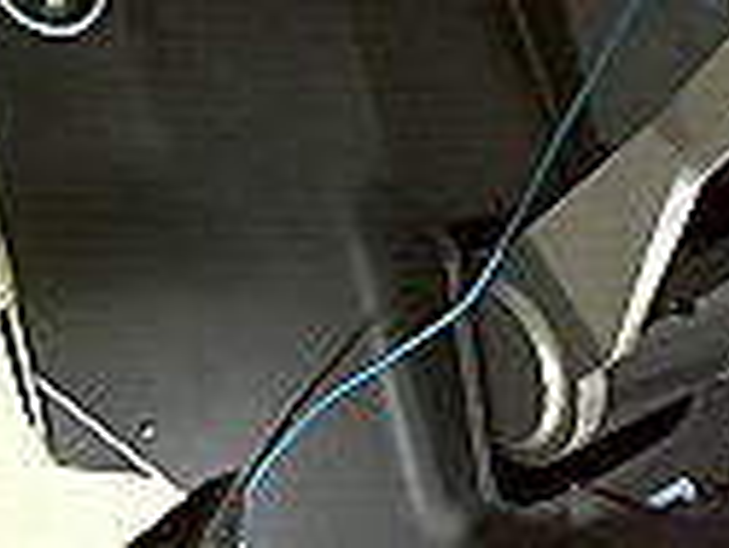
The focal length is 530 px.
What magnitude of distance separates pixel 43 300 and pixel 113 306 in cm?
3.3

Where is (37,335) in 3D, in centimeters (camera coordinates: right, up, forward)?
(-16.0, -3.0, 24.7)

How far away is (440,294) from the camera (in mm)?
297

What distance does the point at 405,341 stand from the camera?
12.26 inches

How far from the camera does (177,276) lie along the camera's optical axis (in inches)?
10.88

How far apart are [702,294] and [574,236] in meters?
0.063

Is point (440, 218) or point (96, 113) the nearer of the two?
point (96, 113)

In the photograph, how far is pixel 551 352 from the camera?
273 mm

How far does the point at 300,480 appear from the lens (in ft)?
0.959

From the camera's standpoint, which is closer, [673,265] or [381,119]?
[673,265]

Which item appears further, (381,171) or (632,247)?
(381,171)

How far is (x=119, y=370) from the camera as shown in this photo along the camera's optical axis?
10.26 inches

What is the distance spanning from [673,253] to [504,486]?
171 mm

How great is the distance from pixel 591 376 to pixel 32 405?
275 millimetres

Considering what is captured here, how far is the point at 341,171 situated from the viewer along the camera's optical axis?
0.315 m

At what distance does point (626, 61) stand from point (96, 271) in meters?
0.432

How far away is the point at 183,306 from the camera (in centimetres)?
27.6

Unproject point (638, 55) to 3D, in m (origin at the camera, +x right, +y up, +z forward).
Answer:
(0.224, 0.180, 0.456)

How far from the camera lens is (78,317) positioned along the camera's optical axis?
0.839 ft

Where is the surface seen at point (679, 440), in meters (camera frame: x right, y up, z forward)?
(0.228, -0.121, 0.406)

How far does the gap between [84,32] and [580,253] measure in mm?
275
